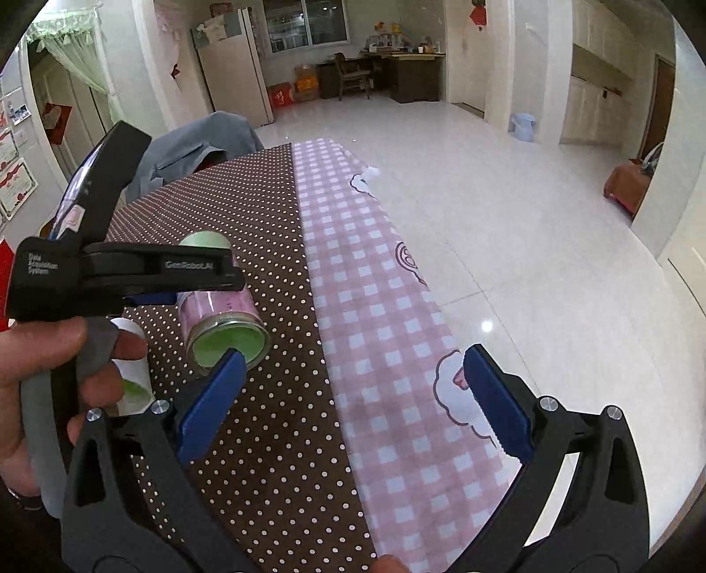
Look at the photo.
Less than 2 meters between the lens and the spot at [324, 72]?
nope
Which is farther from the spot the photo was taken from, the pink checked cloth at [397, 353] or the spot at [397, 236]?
spot at [397, 236]
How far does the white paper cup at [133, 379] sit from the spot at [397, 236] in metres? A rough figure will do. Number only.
0.3
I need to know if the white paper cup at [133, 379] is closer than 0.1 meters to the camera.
nope
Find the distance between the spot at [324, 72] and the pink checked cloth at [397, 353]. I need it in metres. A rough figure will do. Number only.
4.5
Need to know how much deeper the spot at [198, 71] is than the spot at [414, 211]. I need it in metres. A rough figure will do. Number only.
0.7
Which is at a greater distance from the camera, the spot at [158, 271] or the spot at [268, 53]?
spot at [268, 53]
